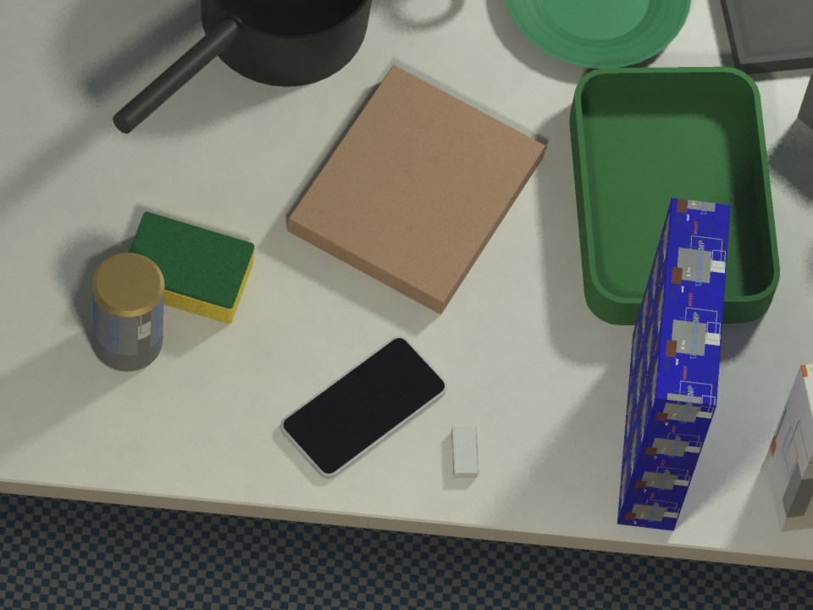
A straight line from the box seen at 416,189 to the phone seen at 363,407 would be 0.23 meters long.
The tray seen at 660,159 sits 3.65 meters from the camera.
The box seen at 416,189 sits 3.59 meters from the camera.
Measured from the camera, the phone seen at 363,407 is 3.50 meters away.
